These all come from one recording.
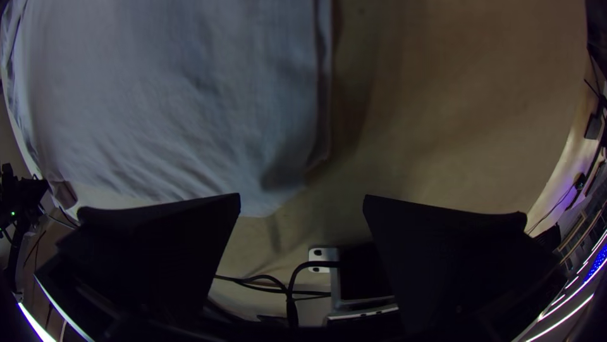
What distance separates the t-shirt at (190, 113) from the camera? 116 mm, roughly.
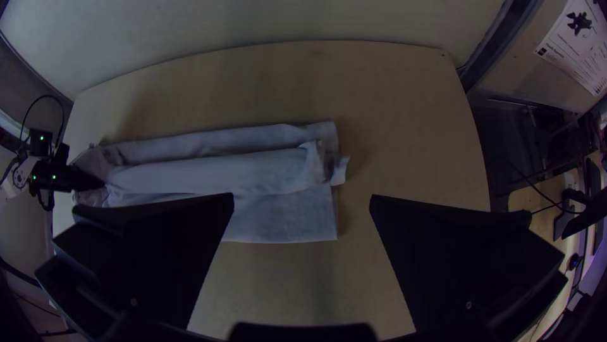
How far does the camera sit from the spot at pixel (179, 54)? Estimated at 444 mm.
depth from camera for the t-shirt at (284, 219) It's roughly 301 mm from the lens.
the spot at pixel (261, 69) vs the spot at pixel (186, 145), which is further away The spot at pixel (261, 69), I'd say.
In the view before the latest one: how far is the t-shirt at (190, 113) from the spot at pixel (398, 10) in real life Around 126 mm, point to point.
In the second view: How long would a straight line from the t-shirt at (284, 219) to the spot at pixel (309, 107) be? Estimated: 185 mm.
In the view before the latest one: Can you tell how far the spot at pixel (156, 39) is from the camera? Its depth is about 91 mm.
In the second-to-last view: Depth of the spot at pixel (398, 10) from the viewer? The depth is 82 mm.
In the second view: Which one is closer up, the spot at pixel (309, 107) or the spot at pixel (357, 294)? The closer one is the spot at pixel (357, 294).
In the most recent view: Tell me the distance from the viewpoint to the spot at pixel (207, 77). Estimated at 400 mm.
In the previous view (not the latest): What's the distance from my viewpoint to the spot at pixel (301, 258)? I'd say 198 mm.
